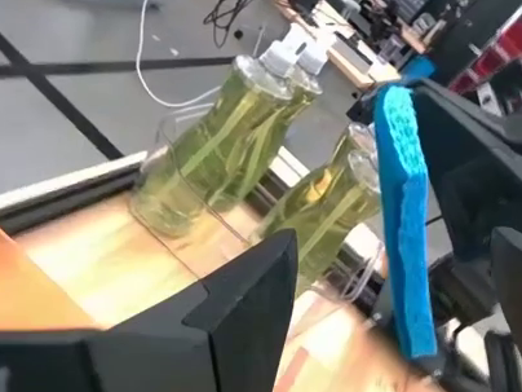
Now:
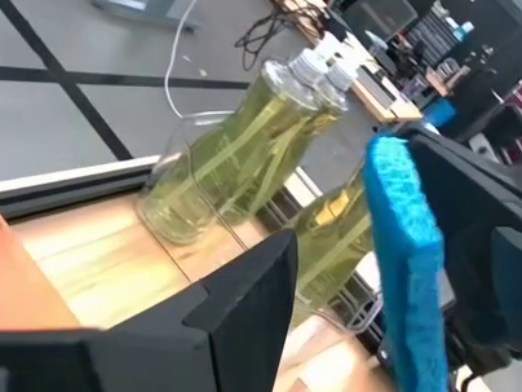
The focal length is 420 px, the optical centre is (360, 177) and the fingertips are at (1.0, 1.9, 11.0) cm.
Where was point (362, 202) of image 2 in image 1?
[344, 180]
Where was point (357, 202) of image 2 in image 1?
[339, 181]
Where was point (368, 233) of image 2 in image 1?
[355, 207]
